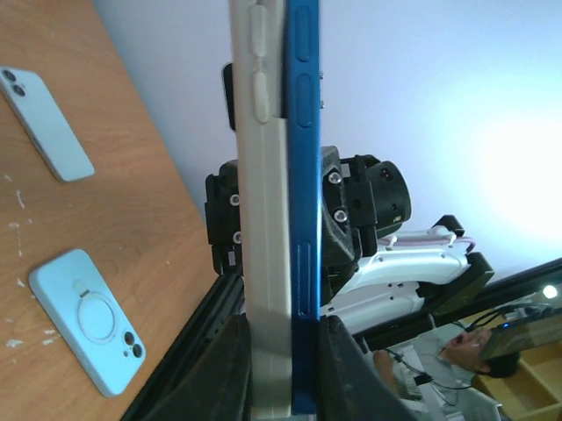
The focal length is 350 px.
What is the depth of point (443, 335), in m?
0.810
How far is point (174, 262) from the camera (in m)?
0.582
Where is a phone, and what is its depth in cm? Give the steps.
Position in the image: (68, 285)
Edges: (52, 260), (129, 381)
Apparent size = √((129 - 52)² + (381 - 260)²) = 143 px
Real size ≈ 15.0 cm
Depth = focal length × real size / apparent size = 350 × 15.0 / 143 = 36.7 cm
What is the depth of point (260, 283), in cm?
8.3
